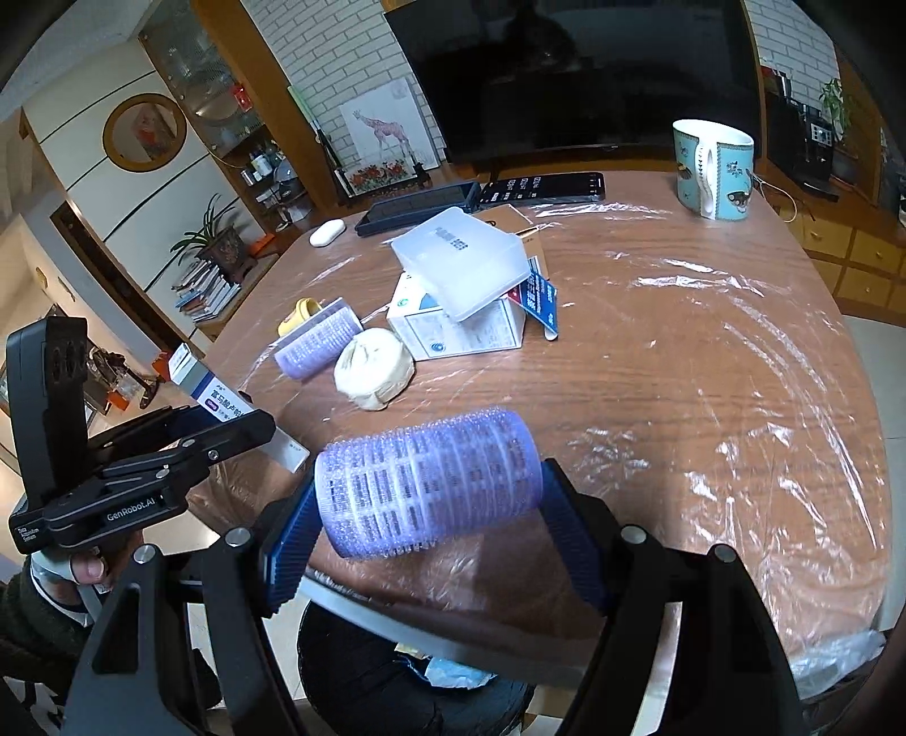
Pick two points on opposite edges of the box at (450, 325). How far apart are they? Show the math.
Real size ≈ 8.5 cm
Endpoints: (388, 311), (521, 342)
Apparent size = √((521 - 388)² + (342 - 311)²) = 137 px
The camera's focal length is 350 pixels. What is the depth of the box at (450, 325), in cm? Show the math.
Distance from the camera = focal length × real size / apparent size = 350 × 8.5 / 137 = 21.7 cm
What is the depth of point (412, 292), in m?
0.217
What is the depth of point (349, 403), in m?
0.243
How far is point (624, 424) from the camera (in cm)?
16.1
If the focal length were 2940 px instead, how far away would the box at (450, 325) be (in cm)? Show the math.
Distance from the camera = focal length × real size / apparent size = 2940 × 8.5 / 137 = 182.4 cm
